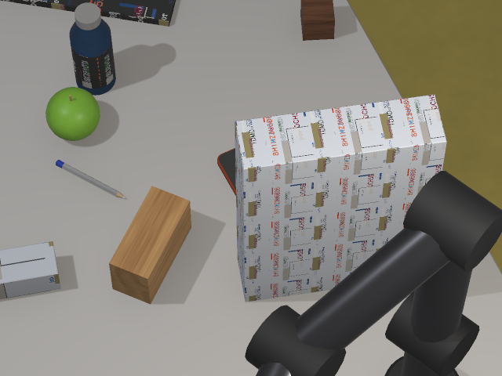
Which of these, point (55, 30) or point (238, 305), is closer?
point (238, 305)

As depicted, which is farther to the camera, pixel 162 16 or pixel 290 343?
pixel 162 16

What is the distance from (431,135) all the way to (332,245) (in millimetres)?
212

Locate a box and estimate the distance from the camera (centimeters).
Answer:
(328, 189), 199.8 centimeters

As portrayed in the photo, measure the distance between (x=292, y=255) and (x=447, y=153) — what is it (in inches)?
42.59

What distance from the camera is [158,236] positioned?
7.092 feet

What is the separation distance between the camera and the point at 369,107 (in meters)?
1.97

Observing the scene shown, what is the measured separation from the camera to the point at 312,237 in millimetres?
2082

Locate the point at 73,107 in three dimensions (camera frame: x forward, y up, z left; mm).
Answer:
(2254, 94, 208)

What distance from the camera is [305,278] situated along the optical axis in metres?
2.16

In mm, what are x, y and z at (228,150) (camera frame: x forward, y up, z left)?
(2292, 45, 27)

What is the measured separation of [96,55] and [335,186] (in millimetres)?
408

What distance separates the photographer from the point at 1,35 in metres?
2.38

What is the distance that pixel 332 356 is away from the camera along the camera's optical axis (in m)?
1.82

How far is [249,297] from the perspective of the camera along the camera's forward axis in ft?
7.15

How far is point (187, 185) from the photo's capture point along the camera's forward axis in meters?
2.27

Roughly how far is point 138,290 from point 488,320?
0.40 meters

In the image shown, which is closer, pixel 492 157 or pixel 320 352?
pixel 320 352

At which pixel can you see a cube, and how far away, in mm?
(317, 19), 2340 mm
